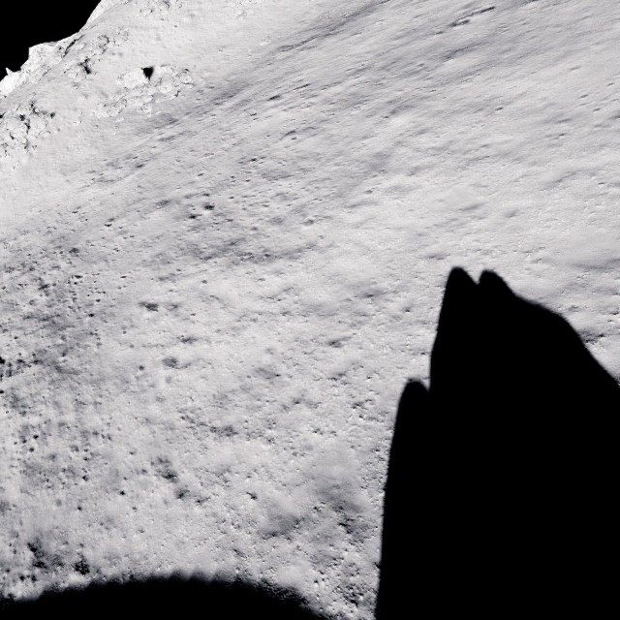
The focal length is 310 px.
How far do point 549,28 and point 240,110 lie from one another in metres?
17.5

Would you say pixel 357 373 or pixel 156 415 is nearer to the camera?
pixel 357 373

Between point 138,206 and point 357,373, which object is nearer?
point 357,373

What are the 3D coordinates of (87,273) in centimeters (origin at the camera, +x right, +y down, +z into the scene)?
(-1218, -199, 1698)

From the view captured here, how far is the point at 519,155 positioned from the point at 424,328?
22.3 feet

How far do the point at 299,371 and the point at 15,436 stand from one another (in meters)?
11.7

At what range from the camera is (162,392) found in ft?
35.7

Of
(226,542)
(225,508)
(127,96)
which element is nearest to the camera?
(226,542)

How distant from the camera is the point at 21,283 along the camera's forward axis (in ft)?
63.9

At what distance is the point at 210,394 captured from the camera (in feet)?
33.4

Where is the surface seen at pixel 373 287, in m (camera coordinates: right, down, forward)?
(2.06, -0.74, 10.05)

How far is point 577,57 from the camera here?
11.0 metres

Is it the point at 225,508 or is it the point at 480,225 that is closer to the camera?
the point at 225,508

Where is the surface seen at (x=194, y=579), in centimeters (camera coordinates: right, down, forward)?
(-270, 630, 724)

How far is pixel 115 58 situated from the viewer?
113 feet

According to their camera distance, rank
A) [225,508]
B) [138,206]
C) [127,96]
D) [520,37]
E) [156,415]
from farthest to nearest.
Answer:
[127,96] > [138,206] > [520,37] > [156,415] > [225,508]

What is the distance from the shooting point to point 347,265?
11.0m

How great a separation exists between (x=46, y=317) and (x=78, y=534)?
37.8 ft

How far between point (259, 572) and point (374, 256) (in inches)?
362

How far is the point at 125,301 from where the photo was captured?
1446 centimetres

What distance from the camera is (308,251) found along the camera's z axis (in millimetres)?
12078

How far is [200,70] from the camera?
99.1ft

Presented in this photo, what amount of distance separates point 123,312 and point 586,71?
65.5ft
